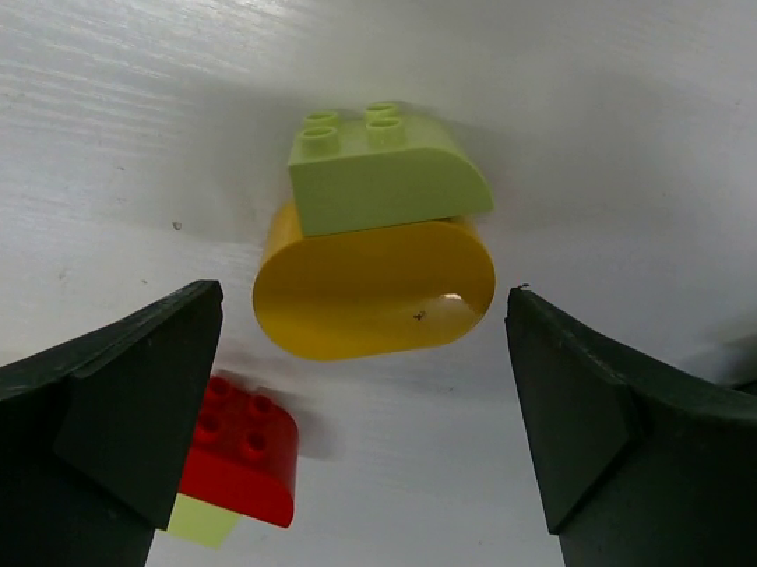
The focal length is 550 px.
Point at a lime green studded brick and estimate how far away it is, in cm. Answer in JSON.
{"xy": [384, 169], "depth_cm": 12.9}
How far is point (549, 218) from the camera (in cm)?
17.3
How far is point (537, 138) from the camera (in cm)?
16.2
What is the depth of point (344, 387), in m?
0.196
